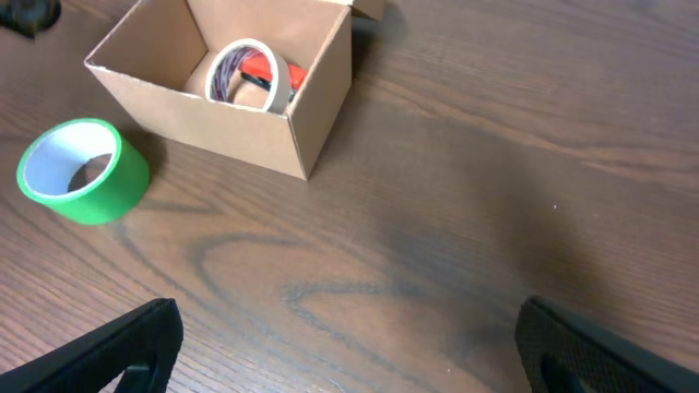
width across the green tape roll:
0.101 m
